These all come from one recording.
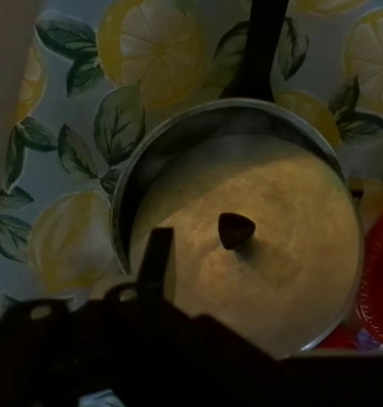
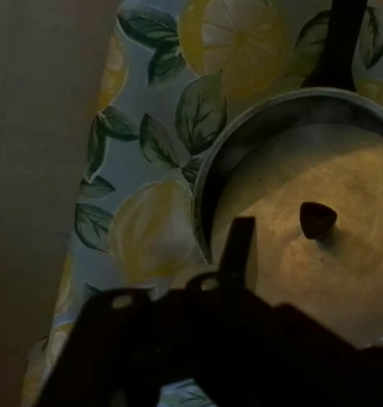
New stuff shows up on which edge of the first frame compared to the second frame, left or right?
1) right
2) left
1
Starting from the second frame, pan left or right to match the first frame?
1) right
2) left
1
